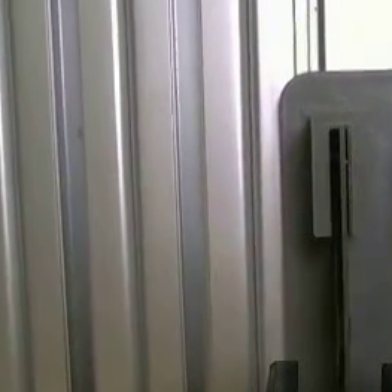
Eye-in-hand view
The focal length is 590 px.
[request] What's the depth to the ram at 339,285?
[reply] 18.3cm.
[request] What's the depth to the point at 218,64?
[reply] 19.8cm.
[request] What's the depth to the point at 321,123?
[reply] 16.4cm.
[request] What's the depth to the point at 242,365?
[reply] 19.7cm.
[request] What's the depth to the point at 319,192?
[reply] 16.7cm.
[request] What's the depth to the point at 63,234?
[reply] 20.9cm.
